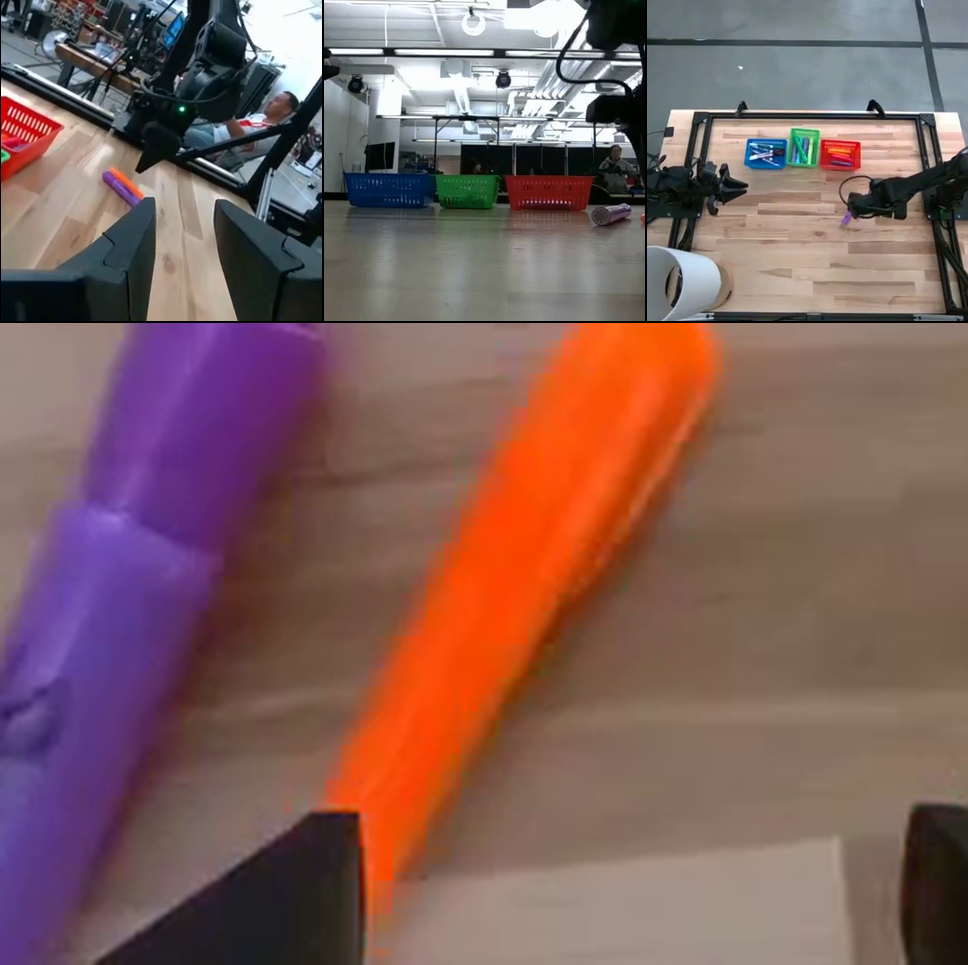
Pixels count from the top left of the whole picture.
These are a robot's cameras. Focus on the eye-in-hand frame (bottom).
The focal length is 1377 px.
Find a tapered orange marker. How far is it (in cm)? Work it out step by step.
Pixel: (517, 562)
Opposite edges: (447, 545), (566, 617)
Size in the image = √((566 - 447)² + (617 - 545)²) = 139 px
Actual size ≈ 1.4 cm
Distance from the camera = focal length · actual size / size in the image = 1377 · 1.4 / 139 = 13.9 cm
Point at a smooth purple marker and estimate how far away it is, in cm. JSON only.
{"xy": [52, 692], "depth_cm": 14.1}
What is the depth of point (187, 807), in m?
0.155
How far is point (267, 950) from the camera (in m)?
0.079
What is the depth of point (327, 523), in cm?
14.7
